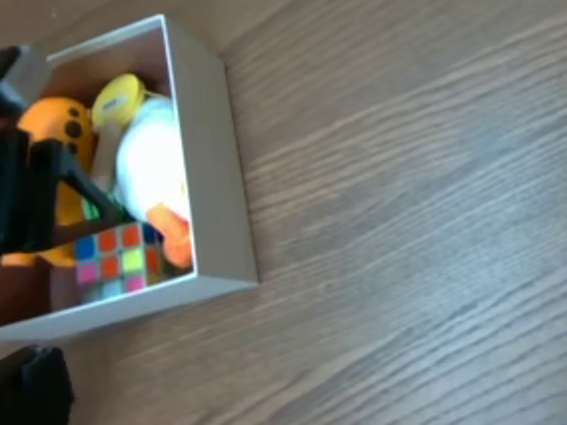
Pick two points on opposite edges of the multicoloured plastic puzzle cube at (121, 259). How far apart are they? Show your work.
True size: about 6.6 cm
Opposite edges: (76, 276), (160, 246)
Size in the image = sqrt((160 - 76)^2 + (276 - 246)^2) = 89 px
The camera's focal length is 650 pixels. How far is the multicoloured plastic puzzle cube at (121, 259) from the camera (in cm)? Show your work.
Distance = focal length * true size / size in the image = 650 * 6.6 / 89 = 48.2 cm
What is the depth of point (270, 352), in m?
0.47
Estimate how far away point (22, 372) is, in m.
0.09
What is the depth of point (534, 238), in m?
0.44
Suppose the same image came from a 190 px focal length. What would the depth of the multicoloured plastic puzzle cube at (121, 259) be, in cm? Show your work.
Distance = focal length * true size / size in the image = 190 * 6.6 / 89 = 14.1 cm
